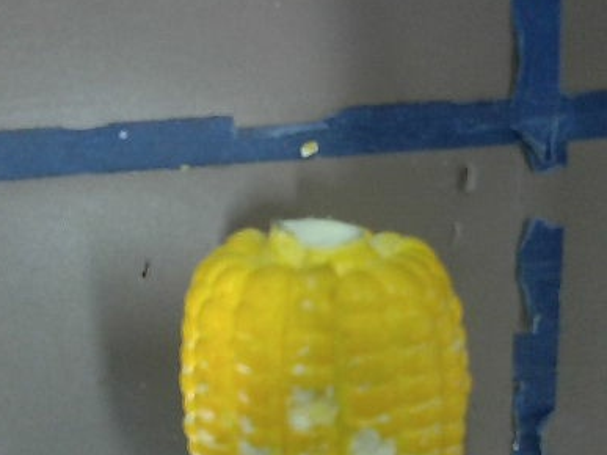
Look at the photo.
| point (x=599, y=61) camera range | 15.9 centimetres |
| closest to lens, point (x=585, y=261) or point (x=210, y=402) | point (x=210, y=402) |
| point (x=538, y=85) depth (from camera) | 15.9 centimetres |
